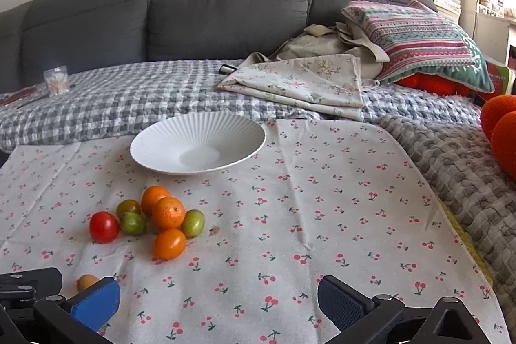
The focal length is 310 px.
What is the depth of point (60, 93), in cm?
74.0
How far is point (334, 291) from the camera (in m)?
0.112
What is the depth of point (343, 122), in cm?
53.1
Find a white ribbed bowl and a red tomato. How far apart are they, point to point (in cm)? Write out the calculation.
White ribbed bowl: pixel (204, 141), depth ≈ 53.0 cm
Red tomato: pixel (104, 226), depth ≈ 34.0 cm
Gap in the image plane ≈ 17.4 cm
Depth gap = 53.0 - 34.0 = 19.0 cm
Straight-line distance = sqrt(gap in the image plane^2 + depth gap^2) = sqrt(17.4^2 + 19.0^2) = 25.8 cm
